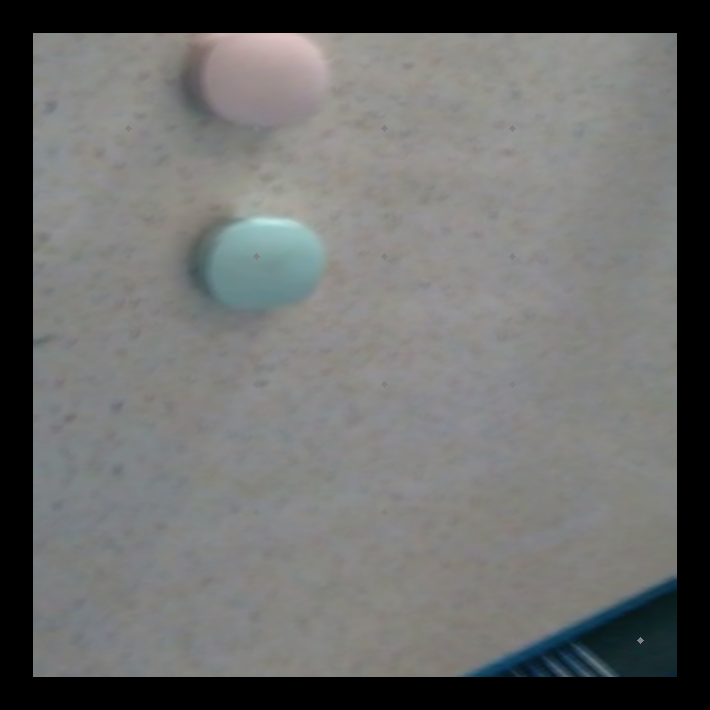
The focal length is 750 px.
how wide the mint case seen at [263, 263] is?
Best guess: 0.042 m.
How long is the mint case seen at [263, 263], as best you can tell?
It's 0.060 m long.
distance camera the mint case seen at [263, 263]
0.338 m, roughly.
